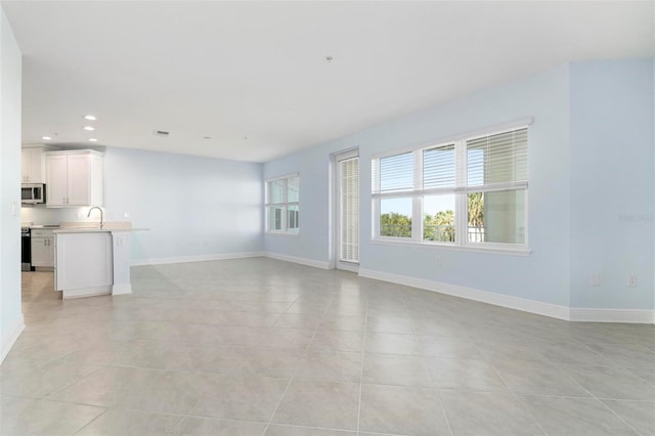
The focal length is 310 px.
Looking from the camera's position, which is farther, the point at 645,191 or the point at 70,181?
the point at 70,181

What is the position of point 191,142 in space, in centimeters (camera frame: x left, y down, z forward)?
(300, -167, 696)

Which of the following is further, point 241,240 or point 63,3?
point 241,240

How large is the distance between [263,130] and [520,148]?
4272 millimetres

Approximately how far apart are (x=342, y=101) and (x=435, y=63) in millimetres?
1482

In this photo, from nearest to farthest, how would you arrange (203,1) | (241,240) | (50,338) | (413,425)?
(413,425) < (203,1) < (50,338) < (241,240)

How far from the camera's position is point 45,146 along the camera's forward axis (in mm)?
7027

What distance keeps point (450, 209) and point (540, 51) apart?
2.15 metres

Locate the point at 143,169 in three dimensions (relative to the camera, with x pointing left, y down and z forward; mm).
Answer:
(4495, -1189, 7695)

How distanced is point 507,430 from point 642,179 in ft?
10.8

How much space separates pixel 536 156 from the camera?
3.67 metres

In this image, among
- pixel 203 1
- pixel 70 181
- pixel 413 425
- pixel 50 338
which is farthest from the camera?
pixel 70 181

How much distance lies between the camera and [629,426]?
1676mm

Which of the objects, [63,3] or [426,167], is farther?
[426,167]

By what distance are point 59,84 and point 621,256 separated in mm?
6820

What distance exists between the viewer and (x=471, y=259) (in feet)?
14.0

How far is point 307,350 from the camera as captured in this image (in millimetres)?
2629

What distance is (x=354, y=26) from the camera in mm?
2715

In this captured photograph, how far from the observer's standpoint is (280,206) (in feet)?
29.2

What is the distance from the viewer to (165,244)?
7926 millimetres

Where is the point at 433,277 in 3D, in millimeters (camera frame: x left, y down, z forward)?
(-1595, 901, 4734)

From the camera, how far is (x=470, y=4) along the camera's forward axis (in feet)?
8.03

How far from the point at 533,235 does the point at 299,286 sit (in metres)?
3.36
